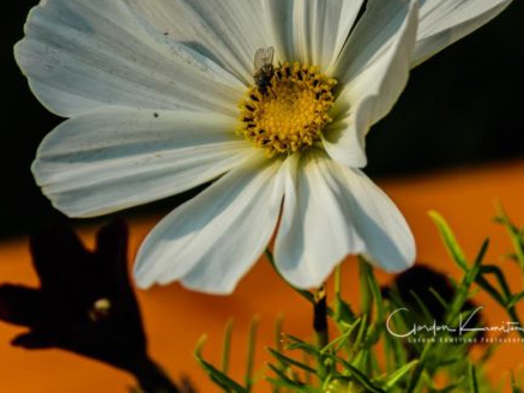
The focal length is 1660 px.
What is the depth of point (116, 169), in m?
0.223
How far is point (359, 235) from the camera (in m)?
0.207
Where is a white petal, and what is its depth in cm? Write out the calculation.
Position in the image: (113, 59)
Edge pixels: (26, 32), (240, 97)
Span in pixels = sqrt((240 - 26)**2 + (97 - 32)**2) = 224 px
Real span ~ 3.1 cm
Distance = focal length * real span / span in pixels = 1660 * 3.1 / 224 = 23.0 cm
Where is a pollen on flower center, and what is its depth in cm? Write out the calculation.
Position in the image: (288, 109)
Edge pixels: (248, 140), (329, 77)
Span in pixels = sqrt((329 - 248)**2 + (140 - 77)**2) = 103 px
Real span ~ 1.5 cm
Distance = focal length * real span / span in pixels = 1660 * 1.5 / 103 = 24.2 cm
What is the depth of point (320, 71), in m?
0.243
